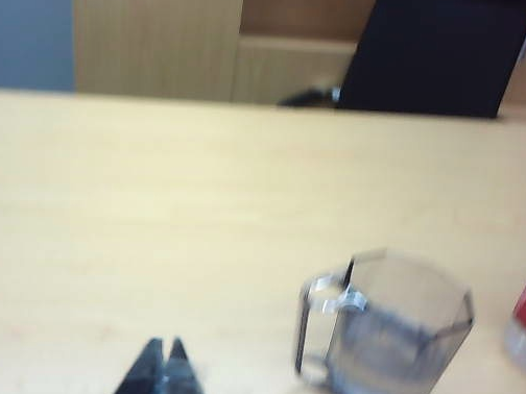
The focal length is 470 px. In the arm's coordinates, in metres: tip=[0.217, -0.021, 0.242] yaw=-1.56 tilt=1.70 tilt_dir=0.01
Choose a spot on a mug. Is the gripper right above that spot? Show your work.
Mug: pixel (389, 334)
Where the gripper would land: below the image
Gap right in the image ≈ 0.128 m
Gap up in the image ≈ 0.162 m
Image right, in the arm's axes = (cos(yaw), sin(yaw)) = (cos(-1.56), sin(-1.56)) = (0.011, -1.000)
Image up, in the arm's axes = (-sin(yaw), cos(yaw)) = (1.000, 0.011)
Move = gap right · image right + gap up · image up = 0.128 · (0.011, -1.000) + 0.162 · (1.000, 0.011) = (0.163, -0.126) m
Goal = tip + move = (0.217, -0.021) + (0.163, -0.126) = (0.380, -0.147) m
Length of the move = √(0.163² + (-0.126)²) = 0.206 m
Lined up (within 0.02 m)? 0.206 ≥ 0.02, so no
